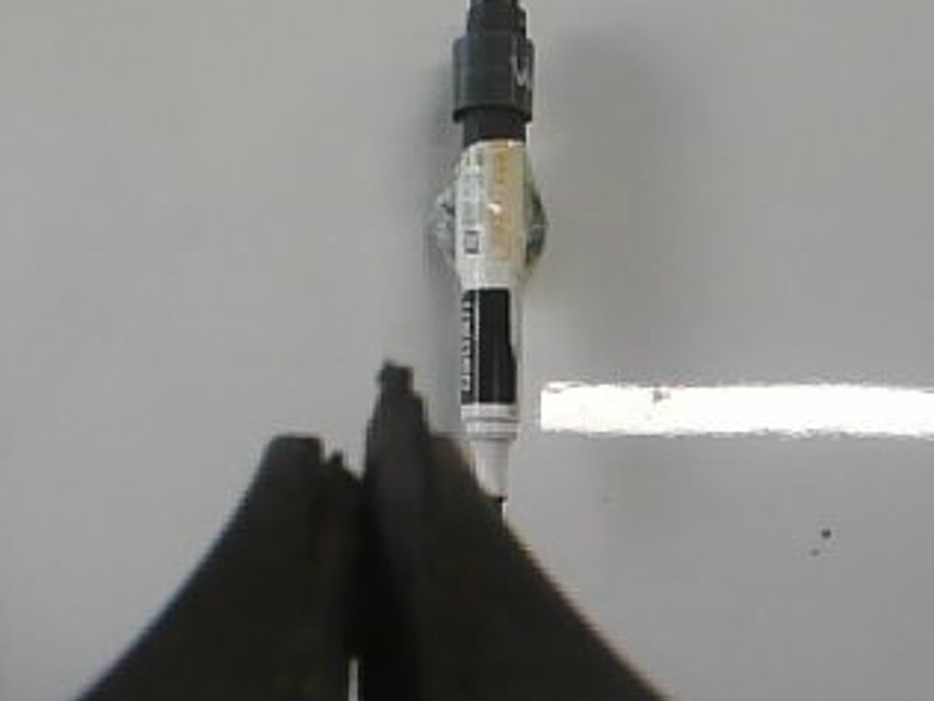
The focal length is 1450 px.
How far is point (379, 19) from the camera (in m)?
0.40
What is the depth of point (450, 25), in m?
0.40
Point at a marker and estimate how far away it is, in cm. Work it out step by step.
Location: (495, 229)
Edge pixels: (450, 245), (539, 245)
Size in the image = 539 - 450 = 89 px
Real size ≈ 2.3 cm
Depth = focal length * real size / size in the image = 1450 * 2.3 / 89 = 37.5 cm
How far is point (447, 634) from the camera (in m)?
0.09
